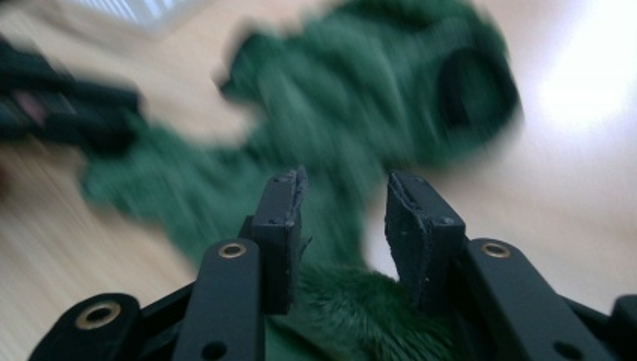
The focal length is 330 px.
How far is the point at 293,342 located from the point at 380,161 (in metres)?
0.10

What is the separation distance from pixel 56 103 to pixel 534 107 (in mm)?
274

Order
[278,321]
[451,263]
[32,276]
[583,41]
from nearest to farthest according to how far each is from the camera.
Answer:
[451,263]
[278,321]
[32,276]
[583,41]

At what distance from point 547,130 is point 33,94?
0.29 m

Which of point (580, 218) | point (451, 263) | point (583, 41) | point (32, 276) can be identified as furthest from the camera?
point (583, 41)

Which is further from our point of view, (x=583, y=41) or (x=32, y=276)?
(x=583, y=41)

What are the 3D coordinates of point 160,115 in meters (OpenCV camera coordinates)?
(-0.118, -0.048, 0.242)

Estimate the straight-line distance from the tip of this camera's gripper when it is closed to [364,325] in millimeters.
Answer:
42

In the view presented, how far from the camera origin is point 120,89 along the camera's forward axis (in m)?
0.19

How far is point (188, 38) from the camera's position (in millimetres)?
295

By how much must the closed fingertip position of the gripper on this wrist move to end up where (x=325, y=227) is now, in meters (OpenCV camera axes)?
(-0.005, 0.018, 0.053)

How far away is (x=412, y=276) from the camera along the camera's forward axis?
0.08 metres

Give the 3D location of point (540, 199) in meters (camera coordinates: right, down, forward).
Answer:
(0.113, 0.010, 0.164)

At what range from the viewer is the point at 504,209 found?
16.4 cm

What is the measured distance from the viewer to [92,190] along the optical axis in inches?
7.27

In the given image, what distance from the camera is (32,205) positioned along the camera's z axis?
20.8 centimetres

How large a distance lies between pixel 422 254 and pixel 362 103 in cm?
12.1

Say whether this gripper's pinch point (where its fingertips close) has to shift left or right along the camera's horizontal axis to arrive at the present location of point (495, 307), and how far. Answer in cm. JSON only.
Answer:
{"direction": "right", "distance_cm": 2.1}

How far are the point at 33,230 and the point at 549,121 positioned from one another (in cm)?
31.6

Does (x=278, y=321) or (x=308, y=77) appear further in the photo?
(x=308, y=77)

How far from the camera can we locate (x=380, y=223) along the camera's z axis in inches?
6.65

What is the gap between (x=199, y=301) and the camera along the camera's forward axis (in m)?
0.06

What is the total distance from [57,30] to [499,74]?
16.40 inches

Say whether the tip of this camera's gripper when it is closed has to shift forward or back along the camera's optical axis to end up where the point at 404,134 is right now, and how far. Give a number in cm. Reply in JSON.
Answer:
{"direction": "forward", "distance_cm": 6.0}

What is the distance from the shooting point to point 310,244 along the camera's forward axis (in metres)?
0.16

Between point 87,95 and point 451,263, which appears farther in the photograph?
point 87,95

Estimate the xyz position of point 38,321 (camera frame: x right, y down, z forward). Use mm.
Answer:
(-142, 72, 165)
